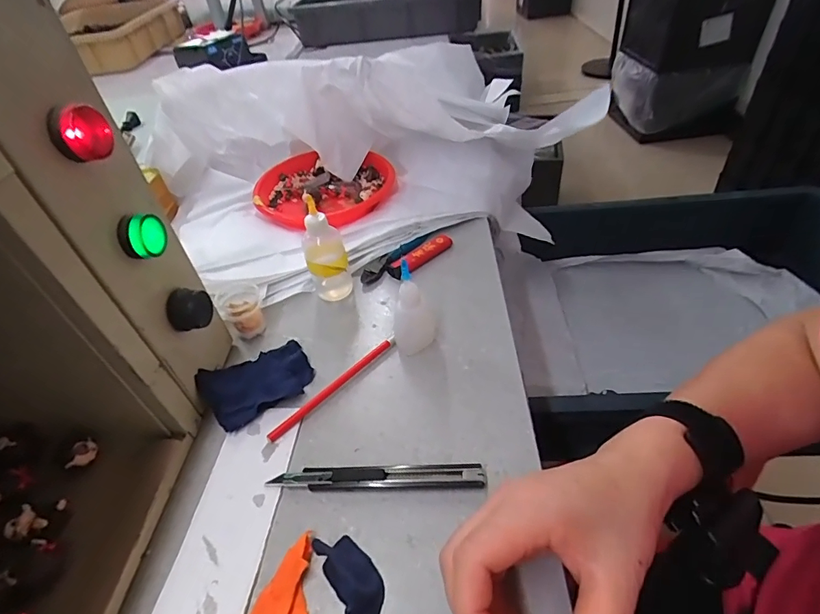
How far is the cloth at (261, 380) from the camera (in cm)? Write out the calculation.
Edges: (207, 405), (306, 354)
Actual size ≈ 9.1 cm
Size in pixels = sqrt((306 - 207)^2 + (405 - 354)^2) = 111 px
Focal length ≈ 440 px
Distance from the camera = focal length * actual size / size in pixels = 440 * 9.1 / 111 = 36.1 cm
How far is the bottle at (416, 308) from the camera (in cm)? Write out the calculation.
Edges: (405, 259), (405, 355)
Actual size ≈ 8.1 cm
Size in pixels = 355 - 259 = 96 px
Distance from the camera = focal length * actual size / size in pixels = 440 * 8.1 / 96 = 37.1 cm
